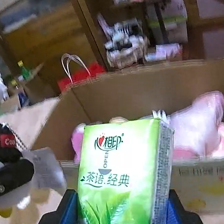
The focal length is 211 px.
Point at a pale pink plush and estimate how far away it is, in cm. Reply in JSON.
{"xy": [199, 129], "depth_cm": 19.8}
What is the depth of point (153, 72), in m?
0.26
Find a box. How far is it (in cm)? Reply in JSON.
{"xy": [155, 85], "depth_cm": 27.2}
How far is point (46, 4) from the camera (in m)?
1.15
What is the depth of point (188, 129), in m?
0.20
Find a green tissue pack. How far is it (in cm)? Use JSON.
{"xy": [121, 187], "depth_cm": 10.0}
